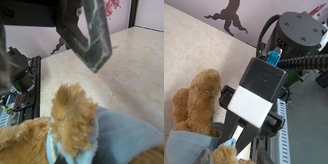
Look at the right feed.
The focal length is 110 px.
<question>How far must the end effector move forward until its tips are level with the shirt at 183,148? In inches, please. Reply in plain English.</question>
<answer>About 1.8 in.</answer>
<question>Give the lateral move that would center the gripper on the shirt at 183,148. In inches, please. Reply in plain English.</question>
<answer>Just about 2.6 in left.</answer>
